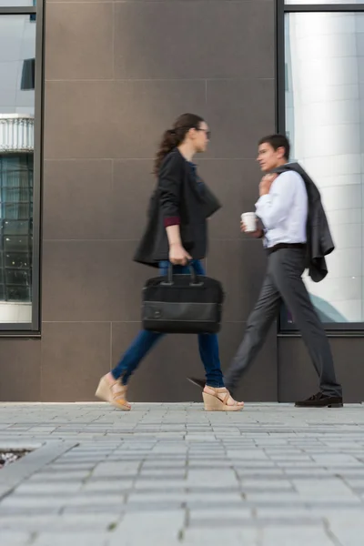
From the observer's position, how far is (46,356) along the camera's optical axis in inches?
505

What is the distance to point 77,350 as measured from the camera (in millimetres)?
12828

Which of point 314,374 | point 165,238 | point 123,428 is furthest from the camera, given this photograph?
point 314,374

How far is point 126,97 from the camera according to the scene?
43.3ft

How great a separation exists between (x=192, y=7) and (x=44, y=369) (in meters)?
3.10

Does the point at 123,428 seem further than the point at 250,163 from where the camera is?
No

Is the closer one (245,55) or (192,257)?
(192,257)

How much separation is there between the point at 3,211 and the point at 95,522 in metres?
9.90

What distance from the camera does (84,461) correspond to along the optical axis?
6082 mm

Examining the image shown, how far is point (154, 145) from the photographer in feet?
43.0

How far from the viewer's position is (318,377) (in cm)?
1187

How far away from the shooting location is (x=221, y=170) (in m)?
13.0

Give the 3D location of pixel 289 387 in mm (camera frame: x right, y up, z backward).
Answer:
(823, -872, -12758)

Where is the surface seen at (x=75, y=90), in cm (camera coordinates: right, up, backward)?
(-84, 144, -1322)

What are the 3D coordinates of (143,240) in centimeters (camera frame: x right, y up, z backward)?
(-25, 21, -1079)

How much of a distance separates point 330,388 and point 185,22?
349 cm

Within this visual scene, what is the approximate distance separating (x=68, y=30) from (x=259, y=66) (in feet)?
5.06

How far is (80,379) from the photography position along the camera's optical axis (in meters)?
12.8

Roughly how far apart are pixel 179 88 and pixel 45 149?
116 centimetres

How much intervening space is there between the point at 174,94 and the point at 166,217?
9.87 feet

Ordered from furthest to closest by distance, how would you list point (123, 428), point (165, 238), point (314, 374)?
point (314, 374), point (165, 238), point (123, 428)

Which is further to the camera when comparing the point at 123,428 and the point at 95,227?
the point at 95,227

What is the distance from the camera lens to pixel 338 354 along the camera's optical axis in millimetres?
12805
